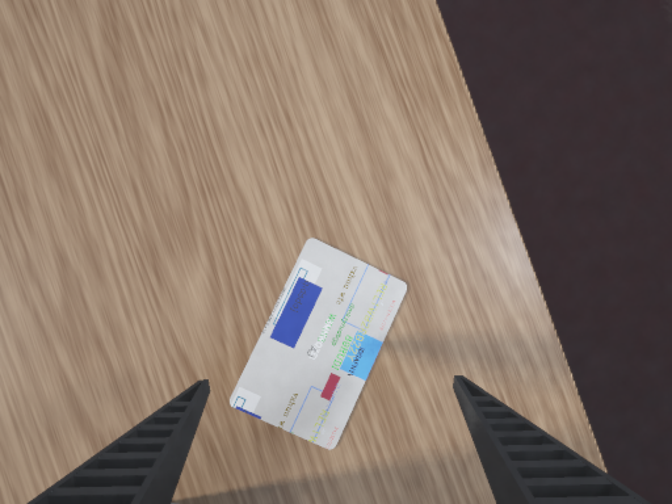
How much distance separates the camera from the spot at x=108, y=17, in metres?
0.171 m
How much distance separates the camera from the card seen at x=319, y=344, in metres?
0.172 m
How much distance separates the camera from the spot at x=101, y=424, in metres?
0.162 m
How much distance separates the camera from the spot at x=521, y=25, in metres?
0.520 m
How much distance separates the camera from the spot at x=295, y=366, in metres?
0.171 m
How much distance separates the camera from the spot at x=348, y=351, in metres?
0.174 m
